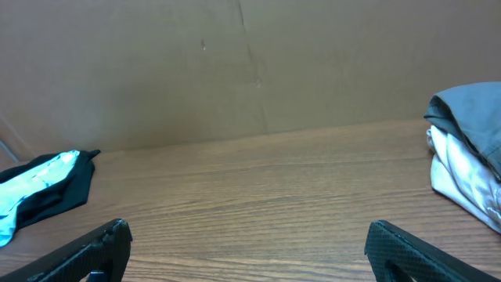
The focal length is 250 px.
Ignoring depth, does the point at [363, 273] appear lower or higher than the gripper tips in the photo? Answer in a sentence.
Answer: The point at [363, 273] is lower in the photo.
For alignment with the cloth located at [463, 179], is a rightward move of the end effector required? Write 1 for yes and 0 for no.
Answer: 1
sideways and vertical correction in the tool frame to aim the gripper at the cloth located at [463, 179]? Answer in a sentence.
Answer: In the gripper's frame, pointing the fingers straight at the cloth located at [463, 179] calls for a shift of 262 mm right and 101 mm down.
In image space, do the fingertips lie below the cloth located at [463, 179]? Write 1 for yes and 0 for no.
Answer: 1.
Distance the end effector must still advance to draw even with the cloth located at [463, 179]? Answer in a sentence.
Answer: The along-axis distance from the fingertips to the cloth located at [463, 179] works out to 190 mm.
